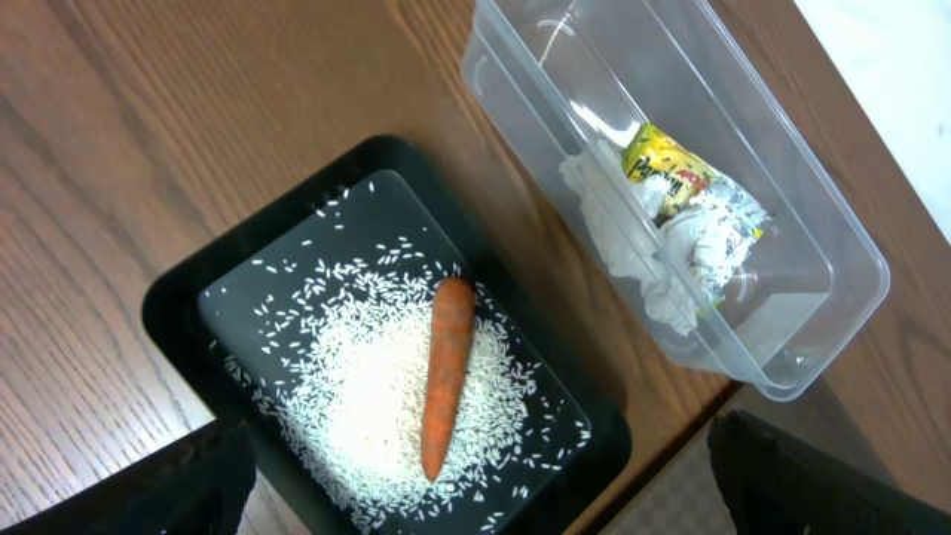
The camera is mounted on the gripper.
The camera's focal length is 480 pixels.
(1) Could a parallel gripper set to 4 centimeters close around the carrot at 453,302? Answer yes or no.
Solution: yes
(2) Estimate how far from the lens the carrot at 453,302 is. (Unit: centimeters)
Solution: 31.3 centimeters
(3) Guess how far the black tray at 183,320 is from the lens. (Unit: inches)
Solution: 11.7 inches
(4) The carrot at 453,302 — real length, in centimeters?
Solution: 12.6 centimeters
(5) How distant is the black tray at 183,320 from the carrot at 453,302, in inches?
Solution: 6.6 inches
